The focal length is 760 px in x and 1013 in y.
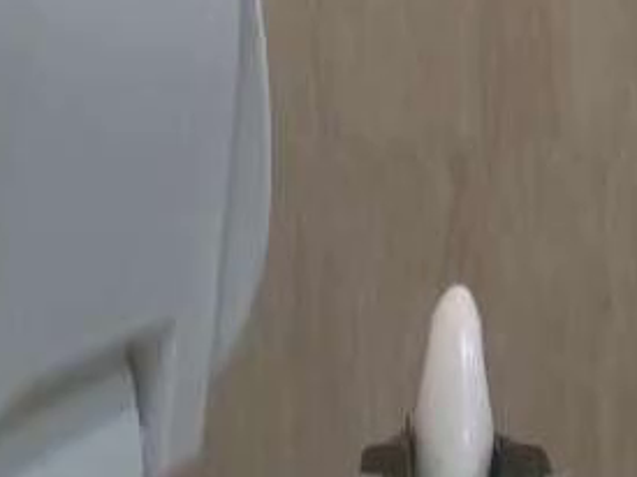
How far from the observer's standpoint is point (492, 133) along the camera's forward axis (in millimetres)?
477

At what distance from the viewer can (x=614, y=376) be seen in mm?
465

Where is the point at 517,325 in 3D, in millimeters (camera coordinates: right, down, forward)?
(132, 44, 487)

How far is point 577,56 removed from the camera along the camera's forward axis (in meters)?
0.447

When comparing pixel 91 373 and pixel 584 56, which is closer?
pixel 91 373

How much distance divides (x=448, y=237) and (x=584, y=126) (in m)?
0.106

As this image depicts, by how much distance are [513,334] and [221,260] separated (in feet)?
0.957

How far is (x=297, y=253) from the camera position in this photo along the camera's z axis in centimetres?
55.2

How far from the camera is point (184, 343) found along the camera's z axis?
239 mm

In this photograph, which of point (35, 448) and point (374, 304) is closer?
point (35, 448)

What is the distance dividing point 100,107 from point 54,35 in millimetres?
18

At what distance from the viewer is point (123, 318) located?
216 mm

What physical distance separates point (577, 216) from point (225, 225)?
288mm

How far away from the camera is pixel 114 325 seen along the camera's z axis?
0.698 feet

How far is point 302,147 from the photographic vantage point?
0.542 meters

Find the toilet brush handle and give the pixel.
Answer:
(452, 404)

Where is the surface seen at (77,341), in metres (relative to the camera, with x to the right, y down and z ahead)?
(-0.061, 0.020, 0.203)
